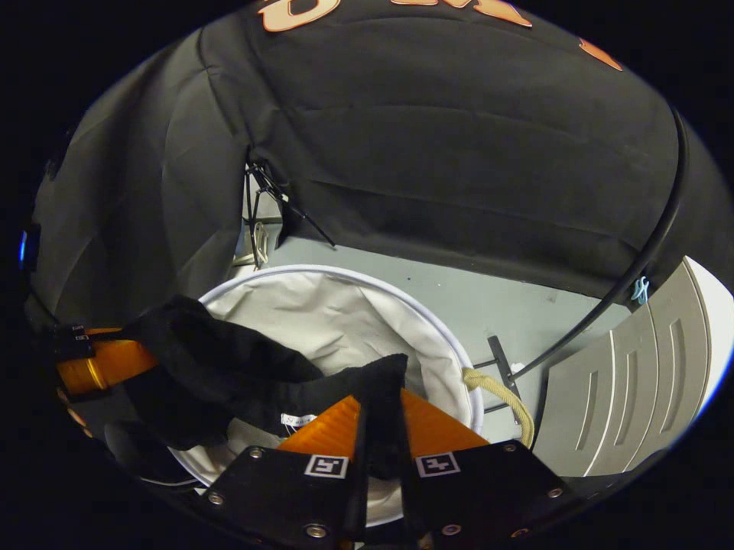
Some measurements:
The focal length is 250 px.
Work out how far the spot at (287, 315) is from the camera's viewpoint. Depth: 35.3 centimeters.
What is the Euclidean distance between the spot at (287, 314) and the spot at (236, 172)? ~71.1 centimeters
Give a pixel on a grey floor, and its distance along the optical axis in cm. (495, 305), 75.8 centimeters
